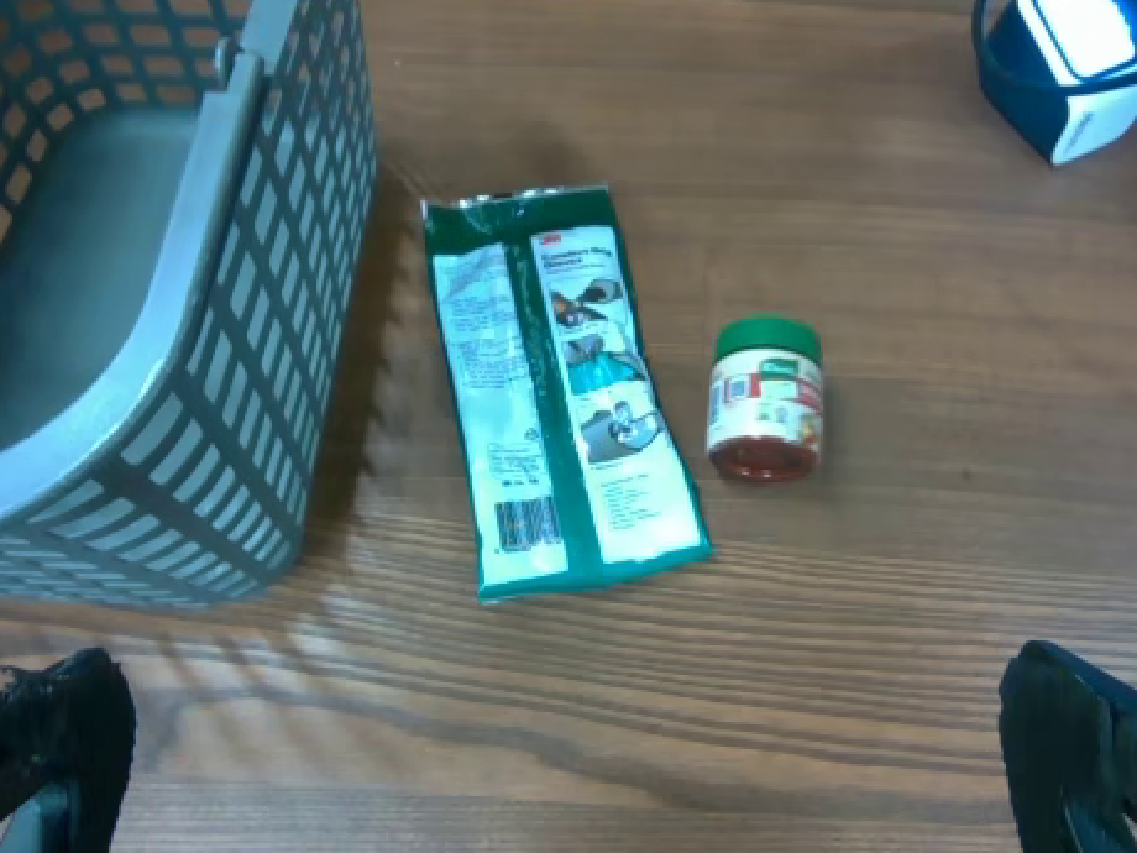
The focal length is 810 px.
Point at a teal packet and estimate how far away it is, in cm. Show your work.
Pixel: (579, 483)
Edges: (456, 404), (649, 374)
Apparent span = sqrt((649 - 456)**2 + (404 - 374)**2) = 195 px
True span ~ 12.3 cm
Distance from the camera = focal length * true span / apparent span = 810 * 12.3 / 195 = 51.1 cm
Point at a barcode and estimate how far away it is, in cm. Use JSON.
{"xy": [525, 517], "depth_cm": 47.2}
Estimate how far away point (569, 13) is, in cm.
69.3
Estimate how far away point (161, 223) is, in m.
0.564
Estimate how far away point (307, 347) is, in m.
0.405
